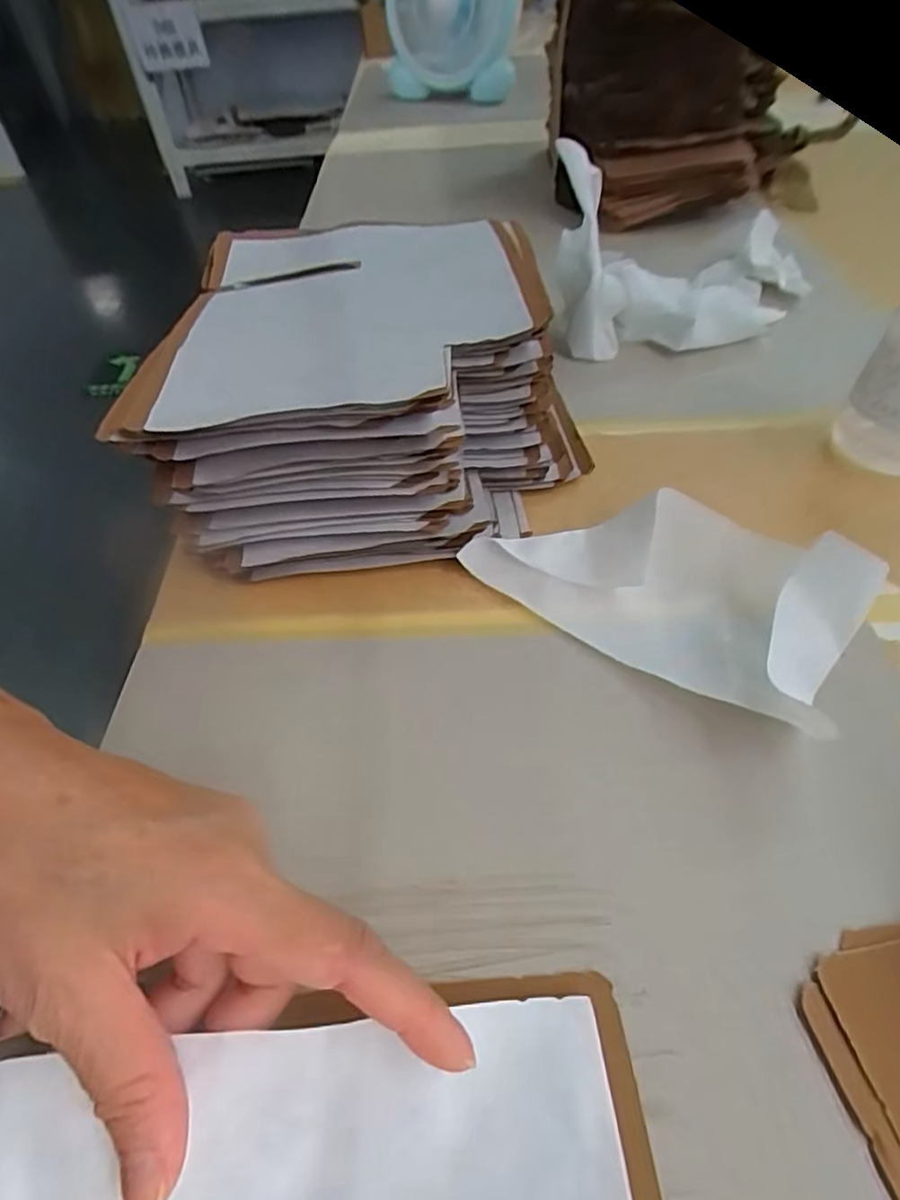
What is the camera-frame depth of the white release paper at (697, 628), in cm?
31.3
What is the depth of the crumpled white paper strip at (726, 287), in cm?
49.7
